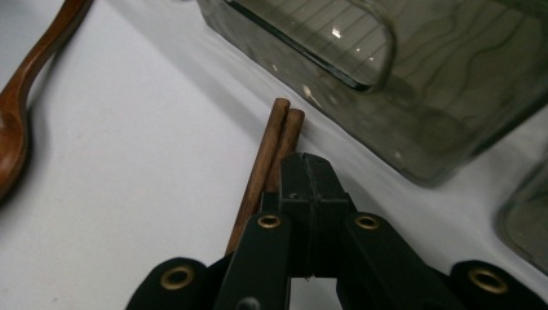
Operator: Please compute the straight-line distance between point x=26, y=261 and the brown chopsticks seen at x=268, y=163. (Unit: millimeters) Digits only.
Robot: 109
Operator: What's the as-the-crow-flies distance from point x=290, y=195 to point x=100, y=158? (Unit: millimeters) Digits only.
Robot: 105
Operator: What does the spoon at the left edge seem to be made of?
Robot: Wood
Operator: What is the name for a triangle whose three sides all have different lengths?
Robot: It is called a scalene triangle.
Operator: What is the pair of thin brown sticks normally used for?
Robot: Picking up food
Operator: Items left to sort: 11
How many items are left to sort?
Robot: There are 11 items left to sort.
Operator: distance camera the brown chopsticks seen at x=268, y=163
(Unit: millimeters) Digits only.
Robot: 96
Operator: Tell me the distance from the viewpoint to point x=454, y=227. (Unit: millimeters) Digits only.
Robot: 100
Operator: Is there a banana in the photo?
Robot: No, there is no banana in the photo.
